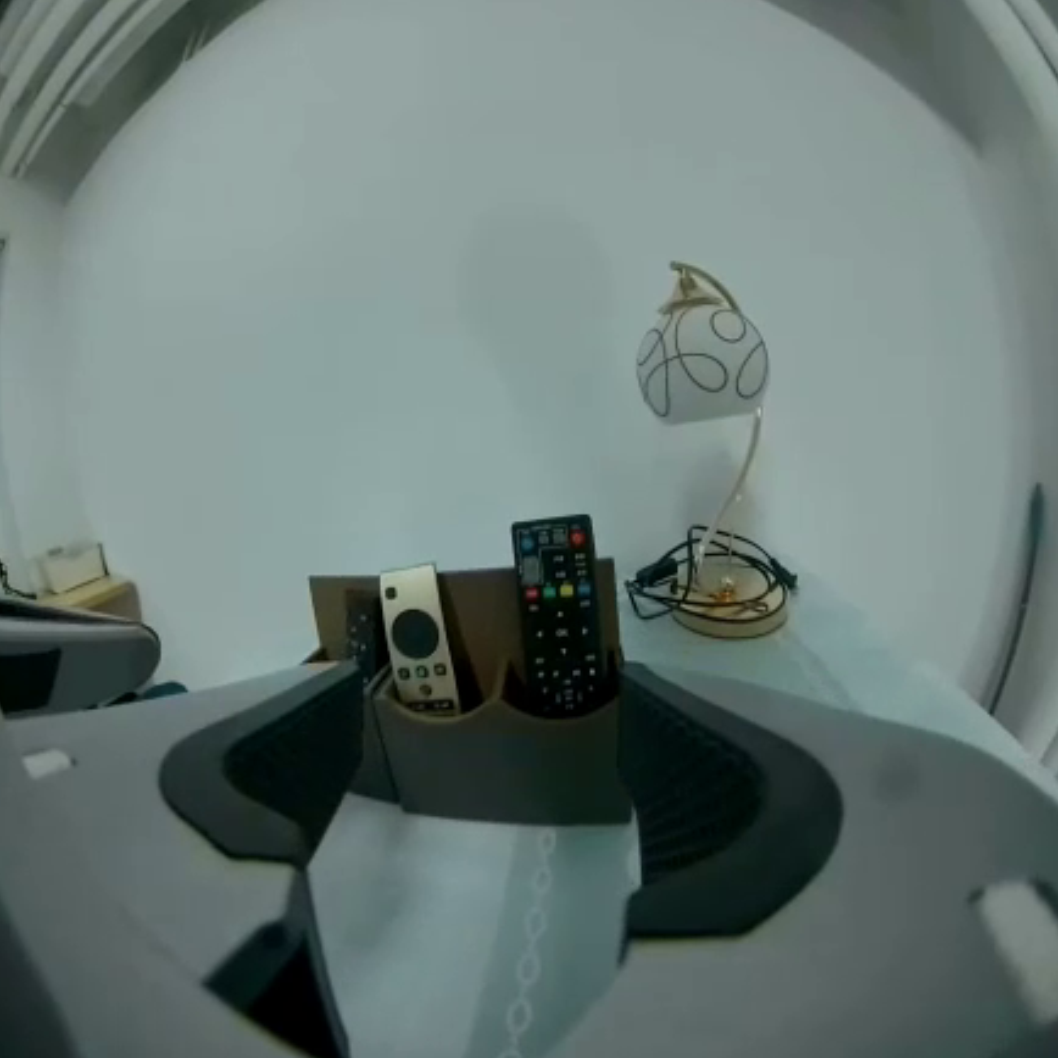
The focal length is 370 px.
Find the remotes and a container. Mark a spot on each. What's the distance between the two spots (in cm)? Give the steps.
Remotes: at (552, 605), depth ≈ 21.4 cm
Container: at (503, 776), depth ≈ 19.8 cm
Difference across the image ≈ 11.5 cm
Depth difference = 21.4 - 19.8 = 1.6 cm
Total distance = √(difference across the image² + depth difference²) = √(11.5² + 1.6²) = 11.6 cm
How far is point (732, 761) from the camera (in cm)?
4.5
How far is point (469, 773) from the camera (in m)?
0.203
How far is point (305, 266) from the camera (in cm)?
63.2
